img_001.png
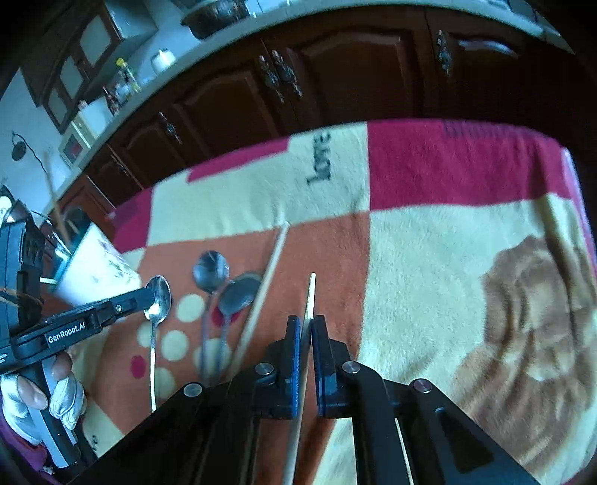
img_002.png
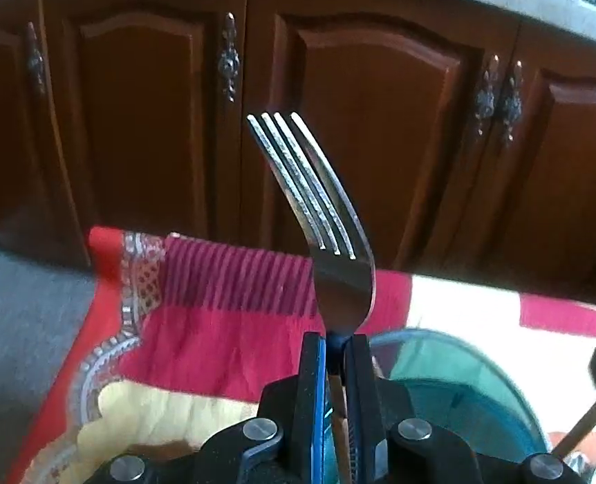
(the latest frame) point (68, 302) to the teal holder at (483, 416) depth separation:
805 mm
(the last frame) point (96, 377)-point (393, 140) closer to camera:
point (96, 377)
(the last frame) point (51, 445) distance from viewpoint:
250 mm
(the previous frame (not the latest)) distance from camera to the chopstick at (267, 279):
194 mm
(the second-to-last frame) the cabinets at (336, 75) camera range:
418 mm
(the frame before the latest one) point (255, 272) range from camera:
208 mm
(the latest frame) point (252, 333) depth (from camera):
317 mm
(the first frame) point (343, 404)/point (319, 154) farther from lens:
point (319, 154)
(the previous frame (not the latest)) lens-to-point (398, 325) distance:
139 mm
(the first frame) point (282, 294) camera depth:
185 mm
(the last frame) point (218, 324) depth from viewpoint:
323 mm
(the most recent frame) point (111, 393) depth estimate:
291 mm
